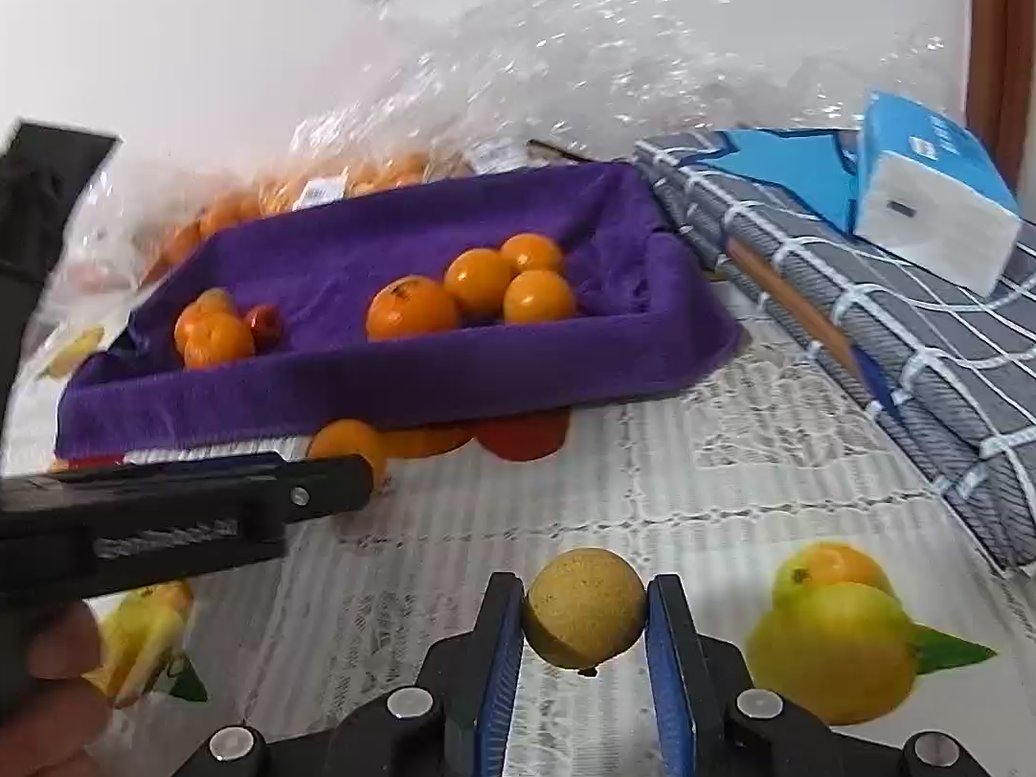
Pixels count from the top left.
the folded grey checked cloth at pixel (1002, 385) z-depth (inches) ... 7.6
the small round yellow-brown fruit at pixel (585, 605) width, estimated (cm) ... 2.5
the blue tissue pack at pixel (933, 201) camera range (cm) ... 24.3
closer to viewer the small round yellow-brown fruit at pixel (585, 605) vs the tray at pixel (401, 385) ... small round yellow-brown fruit
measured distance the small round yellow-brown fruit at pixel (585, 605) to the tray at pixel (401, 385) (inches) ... 6.0
